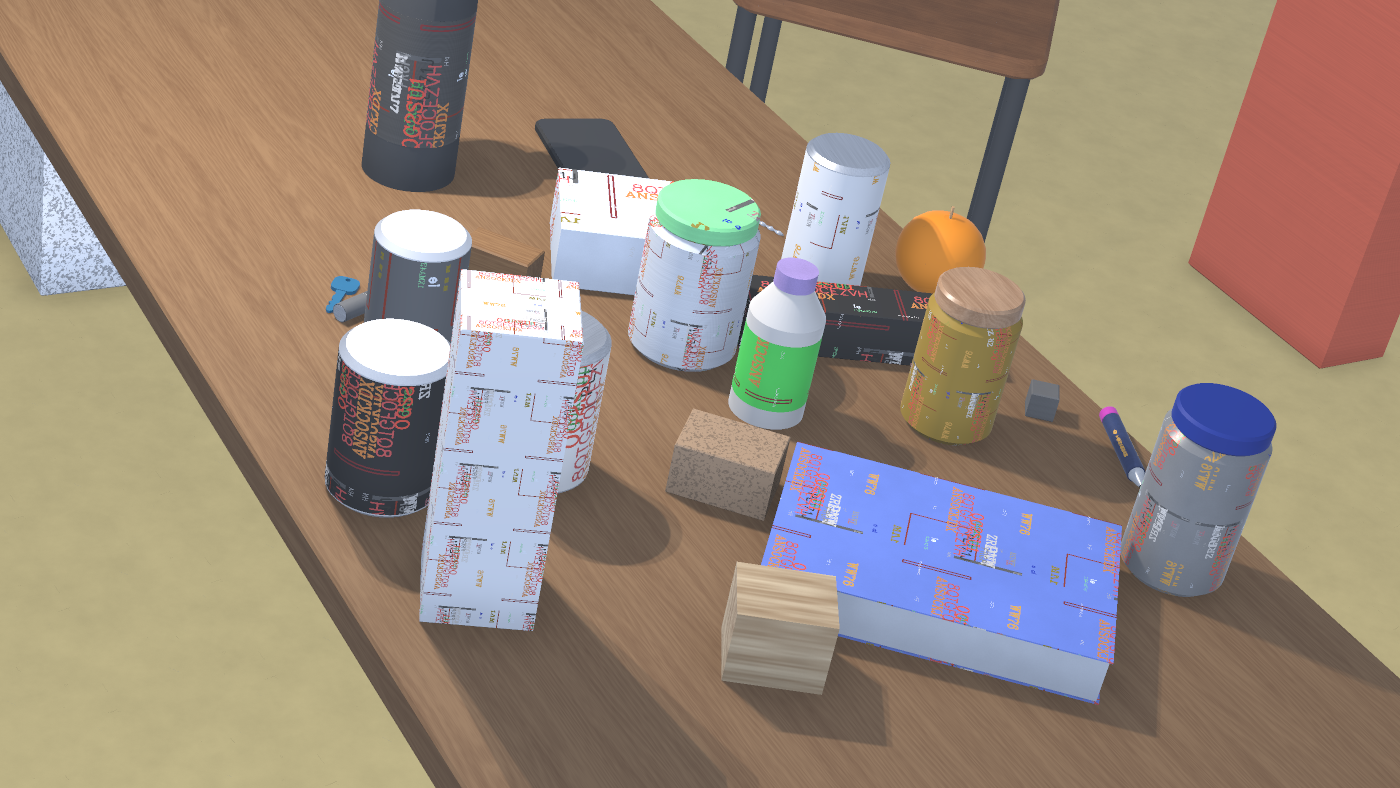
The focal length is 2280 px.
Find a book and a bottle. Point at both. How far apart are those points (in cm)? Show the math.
Book: pixel (954, 570), depth ≈ 147.3 cm
Bottle: pixel (779, 348), depth ≈ 160.0 cm
Difference across the image ≈ 18.2 cm
Depth difference = 160.0 - 147.3 = 12.7 cm
Distance = √(difference across the image² + depth difference²) = √(18.2² + 12.7²) = 22.2 cm
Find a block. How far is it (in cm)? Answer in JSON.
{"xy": [504, 255], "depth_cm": 172.1}
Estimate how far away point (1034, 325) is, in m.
3.392
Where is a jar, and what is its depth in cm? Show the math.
Pixel: (1198, 489)
Edges: (1160, 590), (1235, 388)
Size in the image = √((1235 - 1160)² + (590 - 388)²) = 215 px
True size ≈ 14.6 cm
Distance from the camera = focal length × true size / size in the image = 2280 × 14.6 / 215 = 154.8 cm
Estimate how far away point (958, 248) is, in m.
1.799
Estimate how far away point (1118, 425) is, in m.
1.700
